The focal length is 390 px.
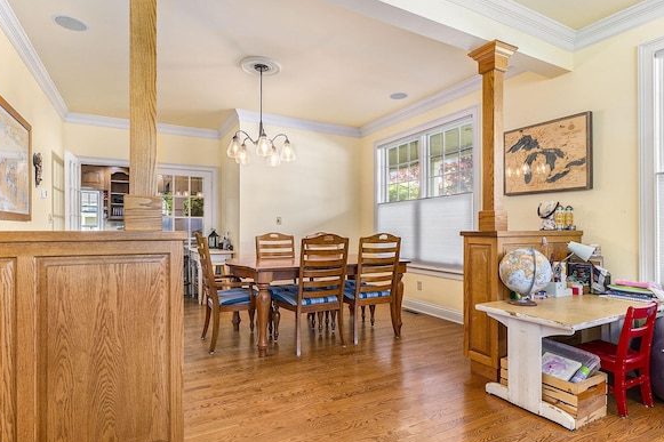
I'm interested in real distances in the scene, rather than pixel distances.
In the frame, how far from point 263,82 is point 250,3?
4.88 feet

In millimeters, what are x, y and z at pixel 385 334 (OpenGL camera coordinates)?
(527, -1109, -3772)

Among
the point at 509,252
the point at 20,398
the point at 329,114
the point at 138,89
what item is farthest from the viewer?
the point at 329,114

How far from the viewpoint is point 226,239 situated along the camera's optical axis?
5.75 metres

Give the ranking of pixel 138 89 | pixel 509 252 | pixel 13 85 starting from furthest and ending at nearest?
1. pixel 13 85
2. pixel 509 252
3. pixel 138 89

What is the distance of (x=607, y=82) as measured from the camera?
2978 millimetres

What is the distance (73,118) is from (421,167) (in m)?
4.67

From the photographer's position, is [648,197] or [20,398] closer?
[20,398]

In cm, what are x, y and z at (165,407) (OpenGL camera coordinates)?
(-67, -75, -156)

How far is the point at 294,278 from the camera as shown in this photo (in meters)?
3.31

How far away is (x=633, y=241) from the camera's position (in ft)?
9.20

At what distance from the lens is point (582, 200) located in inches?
123

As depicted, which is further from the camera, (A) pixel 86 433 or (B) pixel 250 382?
(B) pixel 250 382

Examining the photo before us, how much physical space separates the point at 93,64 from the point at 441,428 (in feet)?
13.7

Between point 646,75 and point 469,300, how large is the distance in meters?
2.04

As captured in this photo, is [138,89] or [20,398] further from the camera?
[138,89]

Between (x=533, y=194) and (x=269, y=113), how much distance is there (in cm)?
343

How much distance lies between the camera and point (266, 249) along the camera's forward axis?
4470mm

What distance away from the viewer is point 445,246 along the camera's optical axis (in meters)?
4.55

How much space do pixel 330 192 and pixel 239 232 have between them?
152 centimetres

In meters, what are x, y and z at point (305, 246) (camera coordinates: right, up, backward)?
(-0.21, -0.21, -3.15)

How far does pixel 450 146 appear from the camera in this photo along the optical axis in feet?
14.9

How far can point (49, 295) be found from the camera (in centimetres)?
139
